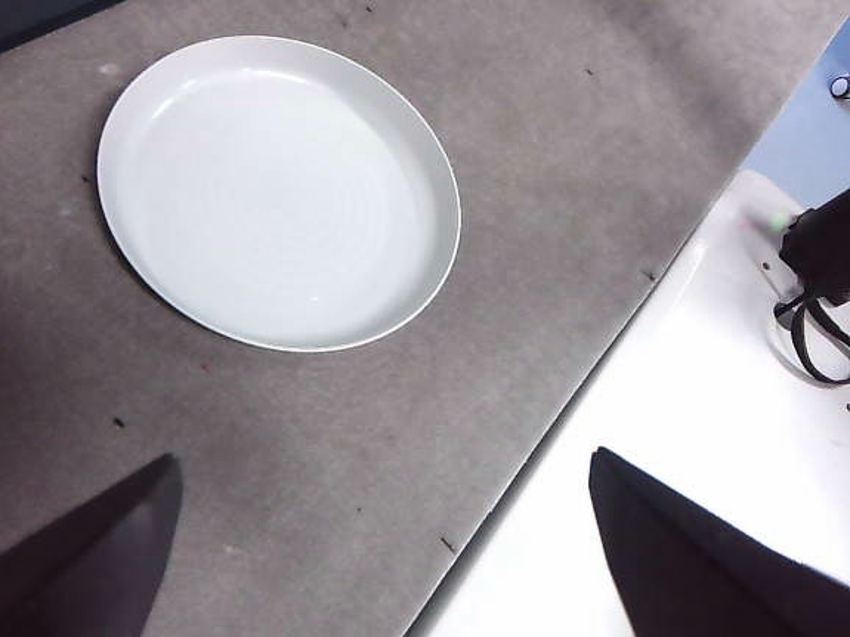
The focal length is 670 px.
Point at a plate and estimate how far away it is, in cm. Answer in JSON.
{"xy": [280, 188], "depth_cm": 35.9}
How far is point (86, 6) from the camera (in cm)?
36.1
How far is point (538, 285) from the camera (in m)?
0.396
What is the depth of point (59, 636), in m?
0.085
